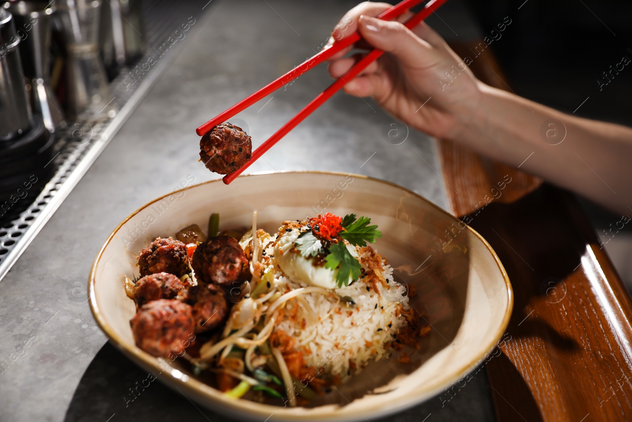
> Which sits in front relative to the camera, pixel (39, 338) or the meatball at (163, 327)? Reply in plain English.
It's the meatball at (163, 327).
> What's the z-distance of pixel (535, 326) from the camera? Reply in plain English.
It's about 39.4 cm away.
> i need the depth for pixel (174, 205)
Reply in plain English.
Looks like 41.2 cm.
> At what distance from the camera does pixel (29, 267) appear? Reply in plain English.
Roughly 42.4 cm.
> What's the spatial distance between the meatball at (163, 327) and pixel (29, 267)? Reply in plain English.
Looks like 15.9 cm.
